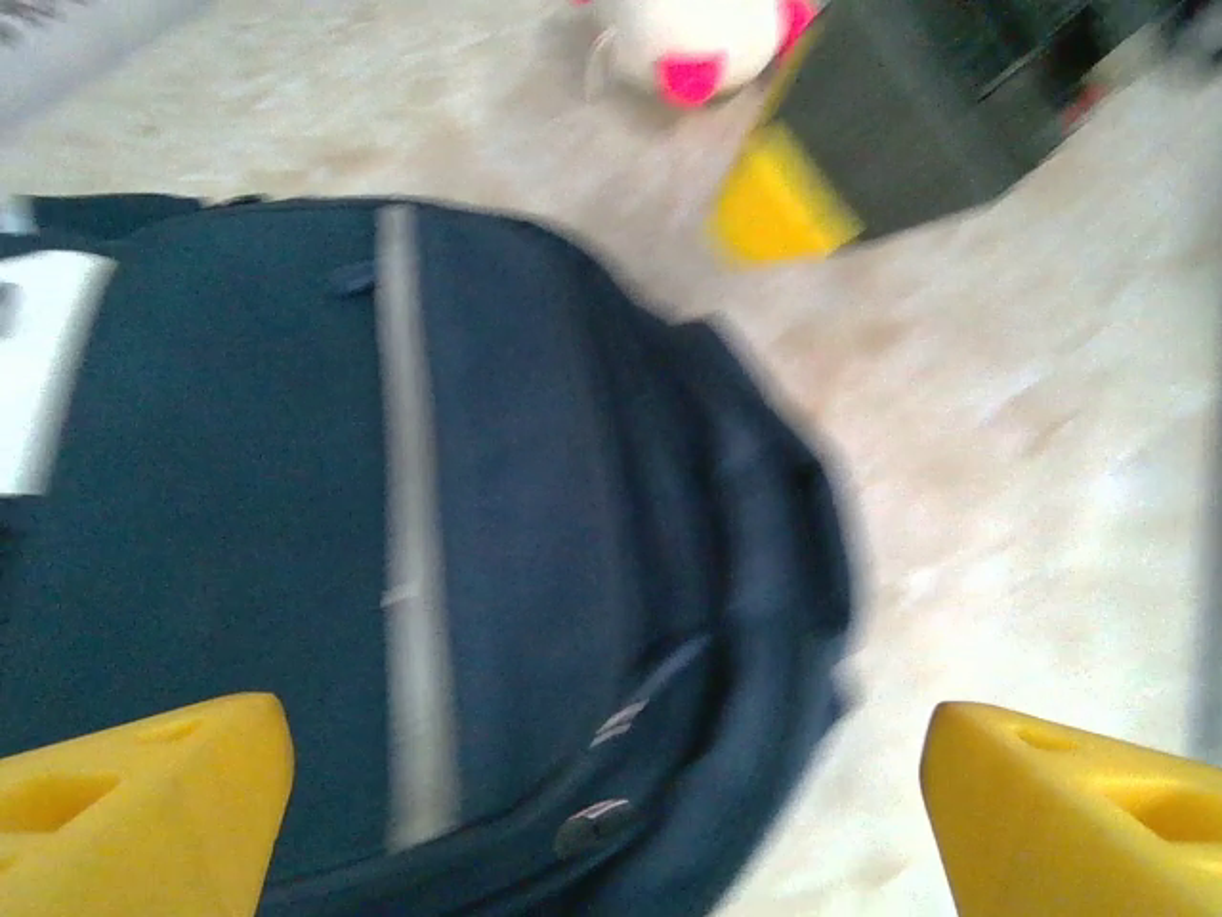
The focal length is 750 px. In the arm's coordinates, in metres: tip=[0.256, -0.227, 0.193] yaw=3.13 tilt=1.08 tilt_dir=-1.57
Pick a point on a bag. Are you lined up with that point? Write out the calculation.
Bag: pixel (247, 574)
Spot straight below the gripper: (613, 871)
Error right in the image ≈ -0.098 m
Error up in the image ≈ 0.066 m
Image right, in the arm's axes = (cos(yaw), sin(yaw)) = (cos(3.13), sin(3.13)) = (-1.000, 0.012)
Image up, in the arm's axes = (-sin(yaw), cos(yaw)) = (-0.012, -1.000)
Move = error right * image right + error up * image up = -0.098 * (-1.000, 0.012) + 0.066 * (-0.012, -1.000) = (0.097, -0.067) m
New position = tip + move = (0.256, -0.227) + (0.097, -0.067) = (0.353, -0.294) m
Distance to move = sqrt(0.097^2 + (-0.067)^2) = 0.118 m
Lined up (within 0.02 m)? 0.118 >= 0.02, so no
